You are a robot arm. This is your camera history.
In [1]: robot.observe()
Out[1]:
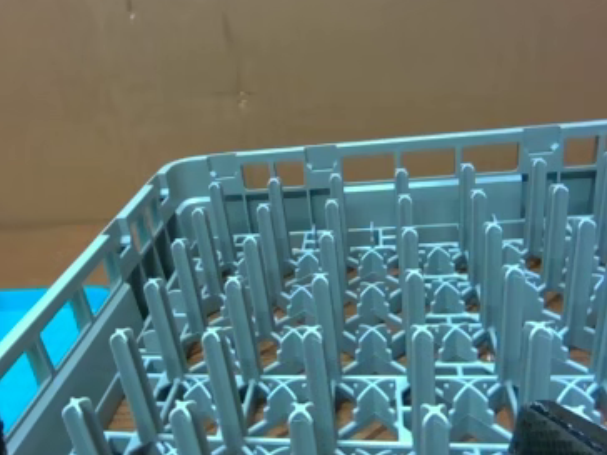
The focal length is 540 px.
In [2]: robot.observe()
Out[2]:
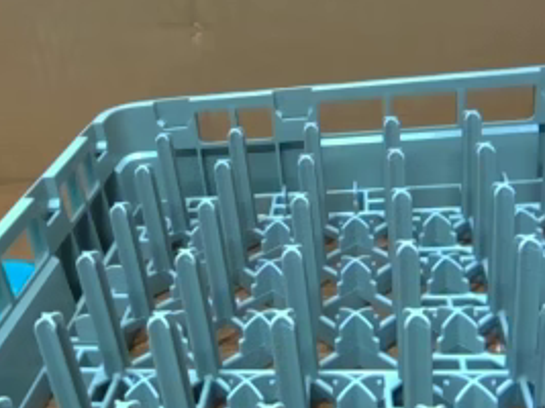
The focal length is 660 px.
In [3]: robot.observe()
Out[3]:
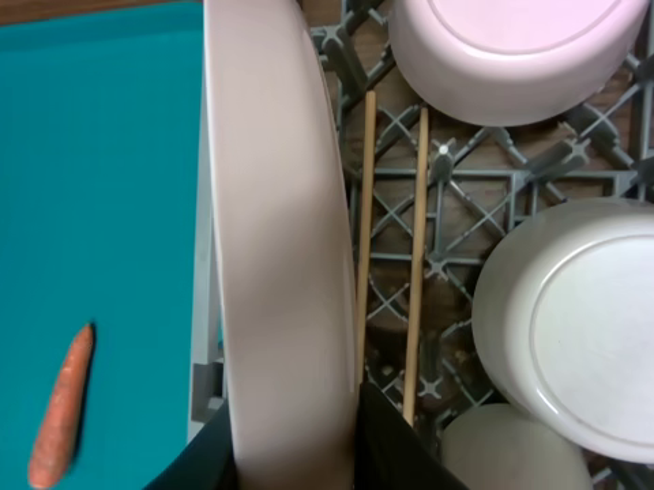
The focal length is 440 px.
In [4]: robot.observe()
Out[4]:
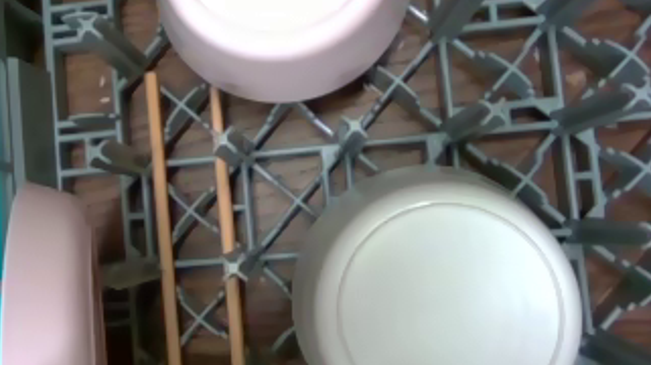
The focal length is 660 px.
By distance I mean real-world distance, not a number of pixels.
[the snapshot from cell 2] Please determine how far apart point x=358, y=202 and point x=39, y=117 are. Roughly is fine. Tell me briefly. 33 centimetres
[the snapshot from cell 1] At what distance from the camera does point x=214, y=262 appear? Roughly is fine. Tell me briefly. It's about 47 centimetres away.
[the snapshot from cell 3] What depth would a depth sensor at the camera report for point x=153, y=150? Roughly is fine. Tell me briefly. Close to 33 centimetres.
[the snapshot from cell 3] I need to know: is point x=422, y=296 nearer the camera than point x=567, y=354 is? no
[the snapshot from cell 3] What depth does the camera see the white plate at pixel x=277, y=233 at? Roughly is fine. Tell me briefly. I'd estimate 6 centimetres.
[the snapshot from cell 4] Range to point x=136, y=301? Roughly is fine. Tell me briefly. Depth: 33 centimetres.
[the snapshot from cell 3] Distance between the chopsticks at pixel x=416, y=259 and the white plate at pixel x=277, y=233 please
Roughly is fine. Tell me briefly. ~21 centimetres
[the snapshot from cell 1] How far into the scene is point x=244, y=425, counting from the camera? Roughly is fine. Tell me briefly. About 31 centimetres.
